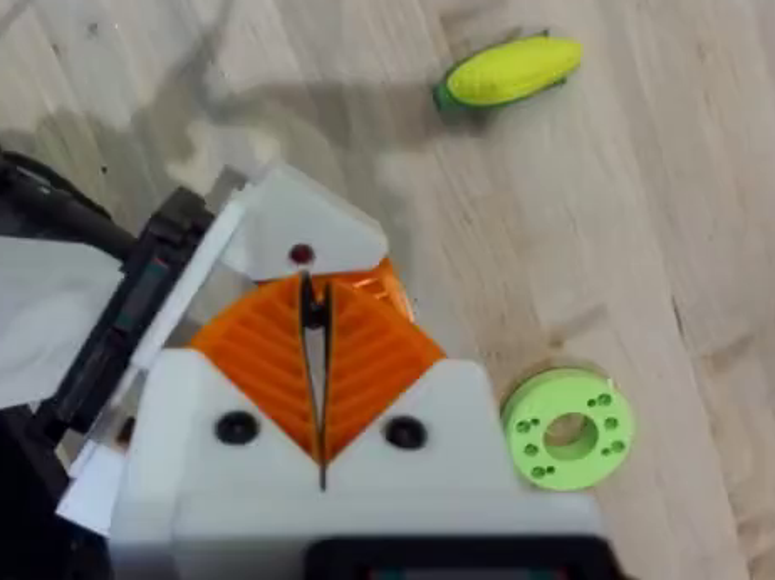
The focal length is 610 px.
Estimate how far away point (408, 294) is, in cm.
42.2
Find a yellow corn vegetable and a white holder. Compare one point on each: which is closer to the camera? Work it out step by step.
Yellow corn vegetable: at (510, 69), depth ≈ 35.9 cm
White holder: at (299, 237), depth ≈ 22.0 cm
Comparison: 22.0 < 35.9
Answer: white holder
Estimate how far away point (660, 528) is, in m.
0.469
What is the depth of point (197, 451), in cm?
11.6
